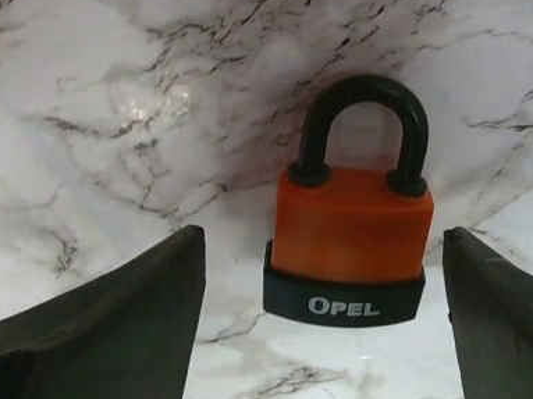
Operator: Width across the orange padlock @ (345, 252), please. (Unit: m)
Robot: approx. 0.041 meters
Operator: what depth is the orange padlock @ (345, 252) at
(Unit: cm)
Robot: approx. 14.2 centimeters
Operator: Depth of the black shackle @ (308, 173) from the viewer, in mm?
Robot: approx. 144 millimeters
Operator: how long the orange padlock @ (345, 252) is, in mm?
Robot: approx. 69 millimeters
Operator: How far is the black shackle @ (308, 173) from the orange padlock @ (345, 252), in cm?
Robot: approx. 2.3 centimeters
